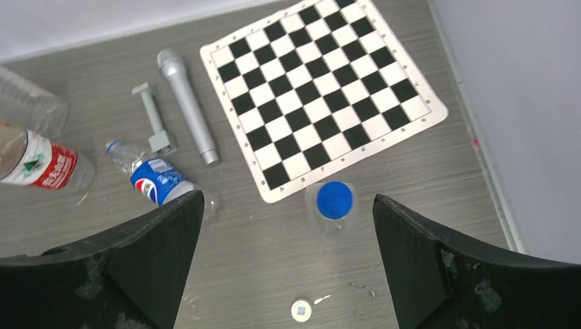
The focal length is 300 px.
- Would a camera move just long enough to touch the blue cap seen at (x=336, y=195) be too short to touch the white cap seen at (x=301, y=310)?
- Yes.
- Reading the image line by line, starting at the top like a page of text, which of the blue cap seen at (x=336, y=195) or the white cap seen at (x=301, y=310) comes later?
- The white cap.
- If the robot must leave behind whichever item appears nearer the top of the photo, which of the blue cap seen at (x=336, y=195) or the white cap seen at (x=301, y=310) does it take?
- The white cap.
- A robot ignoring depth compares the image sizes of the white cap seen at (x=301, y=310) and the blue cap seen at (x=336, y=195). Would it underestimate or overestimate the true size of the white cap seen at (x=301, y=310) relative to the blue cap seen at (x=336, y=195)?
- Underestimate.
